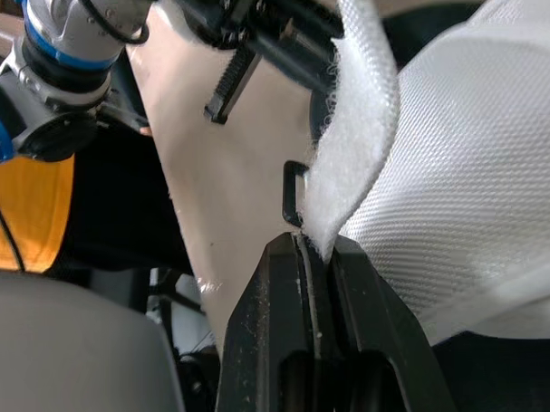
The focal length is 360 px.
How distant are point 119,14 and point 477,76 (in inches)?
7.71

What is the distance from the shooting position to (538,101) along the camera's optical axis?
7.9 cm

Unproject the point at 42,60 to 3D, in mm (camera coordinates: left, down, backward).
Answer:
(155, -97, -238)

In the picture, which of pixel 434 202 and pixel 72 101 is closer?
pixel 434 202

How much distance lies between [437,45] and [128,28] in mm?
181

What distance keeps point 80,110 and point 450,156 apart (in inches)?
11.12

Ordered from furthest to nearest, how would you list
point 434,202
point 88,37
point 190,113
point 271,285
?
point 190,113, point 88,37, point 434,202, point 271,285

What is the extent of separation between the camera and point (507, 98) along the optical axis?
8.5 centimetres

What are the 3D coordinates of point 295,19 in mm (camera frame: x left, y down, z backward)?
(-8, -73, -139)

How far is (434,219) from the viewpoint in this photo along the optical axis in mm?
86

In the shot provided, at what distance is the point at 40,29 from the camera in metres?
0.222

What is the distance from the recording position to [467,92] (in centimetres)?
9.4

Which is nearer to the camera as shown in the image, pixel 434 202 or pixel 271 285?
pixel 271 285

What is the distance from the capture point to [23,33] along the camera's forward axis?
23.9 centimetres

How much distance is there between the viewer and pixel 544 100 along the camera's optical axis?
0.078m

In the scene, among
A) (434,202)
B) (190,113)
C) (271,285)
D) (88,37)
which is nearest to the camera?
(271,285)

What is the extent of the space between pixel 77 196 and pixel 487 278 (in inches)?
27.62

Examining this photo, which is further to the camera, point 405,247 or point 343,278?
point 405,247

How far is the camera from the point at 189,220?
27.6 centimetres

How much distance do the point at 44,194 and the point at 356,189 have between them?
66.2cm

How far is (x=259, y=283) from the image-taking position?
6.7 cm

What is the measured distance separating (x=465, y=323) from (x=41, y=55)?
0.925ft

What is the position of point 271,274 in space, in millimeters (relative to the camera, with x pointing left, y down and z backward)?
(1, 13, -67)
